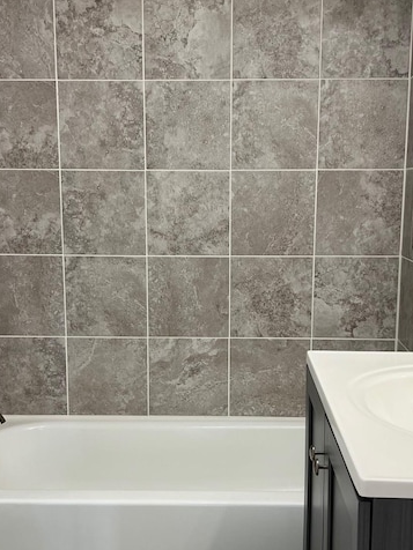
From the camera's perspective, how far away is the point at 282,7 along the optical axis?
2.78m

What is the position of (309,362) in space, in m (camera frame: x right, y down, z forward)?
(0.24, 0.21, 1.71)

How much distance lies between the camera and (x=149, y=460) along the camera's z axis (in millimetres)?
2870

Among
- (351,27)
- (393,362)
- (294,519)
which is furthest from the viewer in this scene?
(351,27)

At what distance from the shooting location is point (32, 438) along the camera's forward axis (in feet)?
9.39

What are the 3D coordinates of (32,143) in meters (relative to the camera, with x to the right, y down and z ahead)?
(-0.68, -0.51, 2.88)

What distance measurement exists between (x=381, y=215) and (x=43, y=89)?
4.58 ft

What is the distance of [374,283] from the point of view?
288 centimetres

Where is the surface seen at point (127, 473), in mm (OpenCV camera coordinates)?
(-317, 800, 2882)

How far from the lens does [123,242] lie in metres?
2.90

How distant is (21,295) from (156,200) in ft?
2.20

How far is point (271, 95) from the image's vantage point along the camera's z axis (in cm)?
281

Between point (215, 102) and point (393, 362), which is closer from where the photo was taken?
point (393, 362)

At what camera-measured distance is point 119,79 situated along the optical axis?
2838mm

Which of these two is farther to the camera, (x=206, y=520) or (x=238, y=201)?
(x=238, y=201)

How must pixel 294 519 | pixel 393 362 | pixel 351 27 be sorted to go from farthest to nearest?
pixel 351 27
pixel 294 519
pixel 393 362

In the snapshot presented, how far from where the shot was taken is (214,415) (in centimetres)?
297

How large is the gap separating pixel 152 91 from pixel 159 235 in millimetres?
546

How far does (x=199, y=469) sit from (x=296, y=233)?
3.34ft

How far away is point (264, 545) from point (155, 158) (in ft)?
4.92

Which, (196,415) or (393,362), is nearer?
(393,362)

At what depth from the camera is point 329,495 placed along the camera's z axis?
135 centimetres

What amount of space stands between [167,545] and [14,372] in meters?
1.12
